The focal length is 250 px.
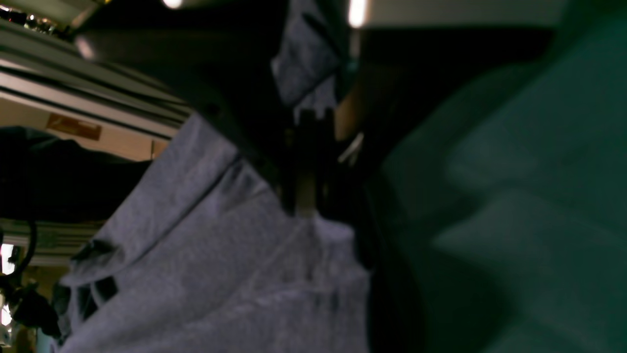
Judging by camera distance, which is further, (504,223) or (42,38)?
(42,38)

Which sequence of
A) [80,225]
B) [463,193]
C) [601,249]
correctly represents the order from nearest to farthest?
[601,249] → [463,193] → [80,225]

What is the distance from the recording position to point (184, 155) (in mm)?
245

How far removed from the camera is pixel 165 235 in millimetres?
233

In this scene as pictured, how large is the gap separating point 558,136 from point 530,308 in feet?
0.16

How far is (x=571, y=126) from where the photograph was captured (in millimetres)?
75

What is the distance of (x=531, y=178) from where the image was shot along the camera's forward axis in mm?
79

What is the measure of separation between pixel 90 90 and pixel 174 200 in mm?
180

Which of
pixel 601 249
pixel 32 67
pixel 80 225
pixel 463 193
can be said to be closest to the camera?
pixel 601 249

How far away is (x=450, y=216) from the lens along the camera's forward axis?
90mm

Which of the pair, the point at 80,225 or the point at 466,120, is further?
the point at 80,225

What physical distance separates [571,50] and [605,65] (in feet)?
0.04

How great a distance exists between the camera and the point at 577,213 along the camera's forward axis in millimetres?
70

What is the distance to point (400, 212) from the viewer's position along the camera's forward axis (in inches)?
3.93

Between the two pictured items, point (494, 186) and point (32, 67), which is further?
point (32, 67)

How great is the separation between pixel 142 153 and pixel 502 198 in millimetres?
3135

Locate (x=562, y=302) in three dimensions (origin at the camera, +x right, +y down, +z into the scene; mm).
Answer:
(65, 33, 68)

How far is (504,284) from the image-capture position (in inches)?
3.05

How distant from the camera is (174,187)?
24.5 centimetres

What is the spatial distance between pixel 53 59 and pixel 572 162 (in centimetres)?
41.3

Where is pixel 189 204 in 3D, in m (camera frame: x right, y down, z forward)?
(-0.104, 0.025, 0.215)

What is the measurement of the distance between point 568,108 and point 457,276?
0.196 feet

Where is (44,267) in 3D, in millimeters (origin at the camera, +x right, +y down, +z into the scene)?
(-783, 270, 754)
